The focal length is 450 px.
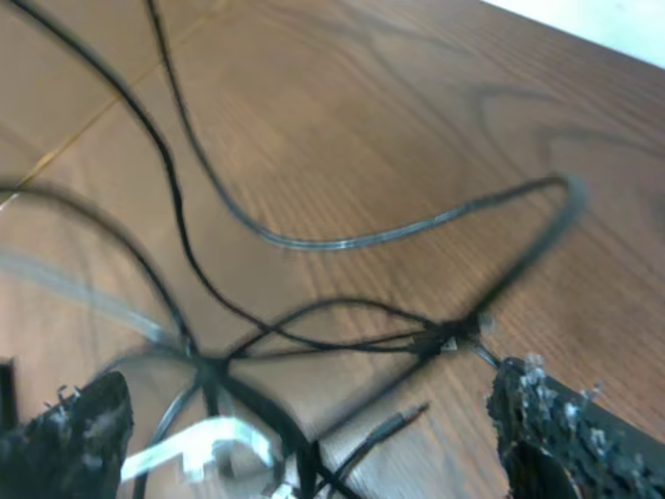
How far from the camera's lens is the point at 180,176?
59.3 cm

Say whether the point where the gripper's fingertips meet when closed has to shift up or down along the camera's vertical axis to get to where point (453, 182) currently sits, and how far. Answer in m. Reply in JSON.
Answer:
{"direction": "up", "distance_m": 0.096}

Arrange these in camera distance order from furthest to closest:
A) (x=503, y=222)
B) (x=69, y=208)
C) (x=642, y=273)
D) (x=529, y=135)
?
(x=69, y=208) > (x=529, y=135) > (x=503, y=222) > (x=642, y=273)

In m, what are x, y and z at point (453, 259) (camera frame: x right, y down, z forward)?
(0.102, 0.009, 0.389)

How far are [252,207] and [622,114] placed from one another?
359mm

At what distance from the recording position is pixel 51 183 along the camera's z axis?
73.3cm

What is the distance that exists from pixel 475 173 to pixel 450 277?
4.06 inches

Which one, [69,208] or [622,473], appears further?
[69,208]

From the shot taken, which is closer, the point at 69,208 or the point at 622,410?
the point at 622,410

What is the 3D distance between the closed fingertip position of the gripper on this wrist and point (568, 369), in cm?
28.7

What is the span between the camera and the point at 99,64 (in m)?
0.72

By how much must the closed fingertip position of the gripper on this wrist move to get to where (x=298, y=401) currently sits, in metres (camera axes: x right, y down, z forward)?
(-0.022, 0.096, 0.292)

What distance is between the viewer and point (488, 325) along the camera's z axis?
1.165ft

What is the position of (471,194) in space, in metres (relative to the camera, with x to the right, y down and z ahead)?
(0.123, -0.049, 0.410)

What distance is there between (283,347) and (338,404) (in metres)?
0.08

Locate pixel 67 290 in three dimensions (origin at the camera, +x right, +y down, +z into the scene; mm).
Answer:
(-363, 56, 587)

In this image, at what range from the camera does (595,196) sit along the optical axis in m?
0.37

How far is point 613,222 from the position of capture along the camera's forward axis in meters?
0.35

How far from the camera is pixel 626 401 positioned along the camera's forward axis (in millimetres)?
301

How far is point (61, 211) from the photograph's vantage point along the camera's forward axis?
2.236 feet

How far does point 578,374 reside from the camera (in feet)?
1.04

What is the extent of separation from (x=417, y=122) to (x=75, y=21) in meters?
0.57

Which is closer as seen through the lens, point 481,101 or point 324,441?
point 324,441

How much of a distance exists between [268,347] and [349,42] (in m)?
0.40

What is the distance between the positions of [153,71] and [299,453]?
0.68m

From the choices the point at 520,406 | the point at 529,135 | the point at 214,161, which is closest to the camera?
the point at 520,406

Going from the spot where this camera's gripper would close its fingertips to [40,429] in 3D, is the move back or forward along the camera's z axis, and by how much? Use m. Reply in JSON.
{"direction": "back", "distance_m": 0.027}
